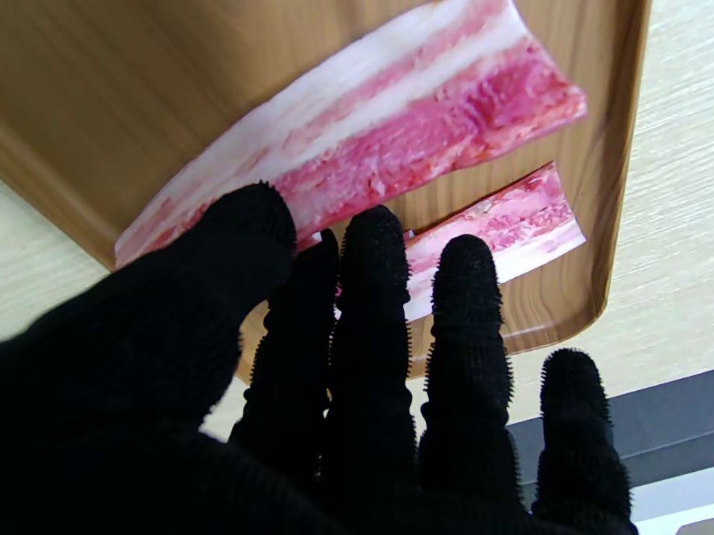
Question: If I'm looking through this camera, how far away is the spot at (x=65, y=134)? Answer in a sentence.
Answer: Looking through the camera, the spot at (x=65, y=134) is about 13.8 centimetres away.

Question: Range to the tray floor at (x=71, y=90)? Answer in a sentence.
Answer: From the lens, the tray floor at (x=71, y=90) is about 12.8 centimetres away.

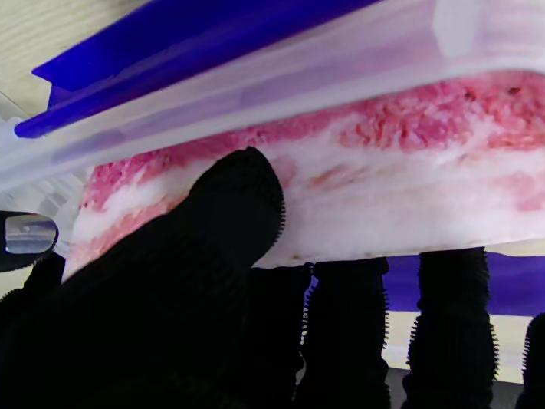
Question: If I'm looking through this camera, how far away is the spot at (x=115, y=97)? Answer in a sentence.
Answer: Looking through the camera, the spot at (x=115, y=97) is about 14.1 centimetres away.

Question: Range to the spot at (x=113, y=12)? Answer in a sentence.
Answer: From the lens, the spot at (x=113, y=12) is about 15.5 centimetres away.

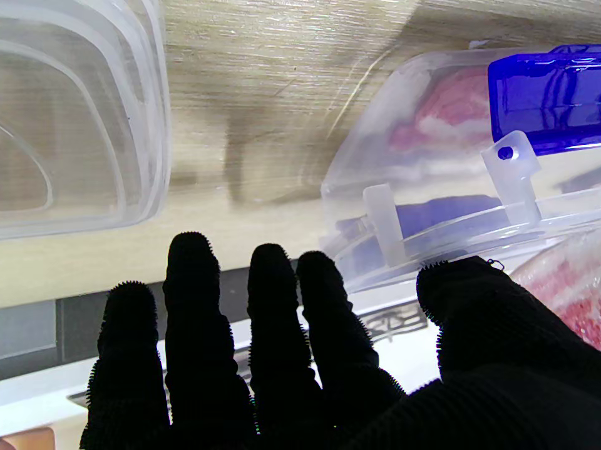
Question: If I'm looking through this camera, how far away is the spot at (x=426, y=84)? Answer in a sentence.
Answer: Looking through the camera, the spot at (x=426, y=84) is about 12.6 centimetres away.

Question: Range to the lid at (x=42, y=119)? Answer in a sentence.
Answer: From the lens, the lid at (x=42, y=119) is about 10.7 centimetres away.

